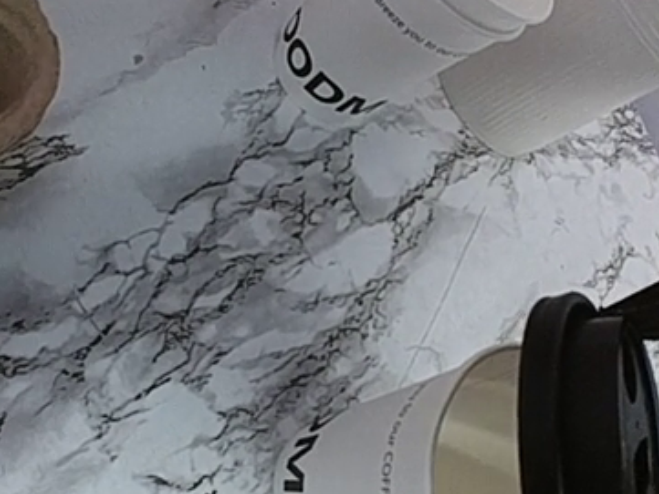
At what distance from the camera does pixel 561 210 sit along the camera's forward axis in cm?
42.8

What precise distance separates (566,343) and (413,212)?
207 millimetres

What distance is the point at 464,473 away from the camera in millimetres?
144

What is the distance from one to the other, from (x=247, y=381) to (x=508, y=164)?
246 millimetres

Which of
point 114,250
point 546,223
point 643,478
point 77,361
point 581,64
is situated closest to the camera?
point 643,478

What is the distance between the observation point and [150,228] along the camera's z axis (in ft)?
0.81

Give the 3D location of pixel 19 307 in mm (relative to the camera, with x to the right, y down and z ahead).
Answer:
(-115, 21, 208)

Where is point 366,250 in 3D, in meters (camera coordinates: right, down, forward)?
(0.018, 0.002, 0.310)

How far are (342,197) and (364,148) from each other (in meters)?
0.04

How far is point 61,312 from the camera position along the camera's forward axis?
21.7cm

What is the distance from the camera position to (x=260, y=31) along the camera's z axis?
0.32m

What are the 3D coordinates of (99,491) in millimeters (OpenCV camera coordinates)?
(-85, 88, 203)

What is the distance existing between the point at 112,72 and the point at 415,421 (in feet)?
0.65

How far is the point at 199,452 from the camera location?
229 millimetres

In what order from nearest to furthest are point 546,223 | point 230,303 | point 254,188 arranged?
point 230,303, point 254,188, point 546,223

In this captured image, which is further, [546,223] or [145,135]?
[546,223]

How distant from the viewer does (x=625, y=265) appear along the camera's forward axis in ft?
1.51

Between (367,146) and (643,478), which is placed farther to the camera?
(367,146)

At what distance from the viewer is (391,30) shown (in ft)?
0.81

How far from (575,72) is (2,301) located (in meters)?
0.31

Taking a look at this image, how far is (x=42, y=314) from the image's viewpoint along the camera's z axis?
0.697 ft

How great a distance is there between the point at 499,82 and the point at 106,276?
0.841 ft

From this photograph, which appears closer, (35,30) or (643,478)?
(643,478)
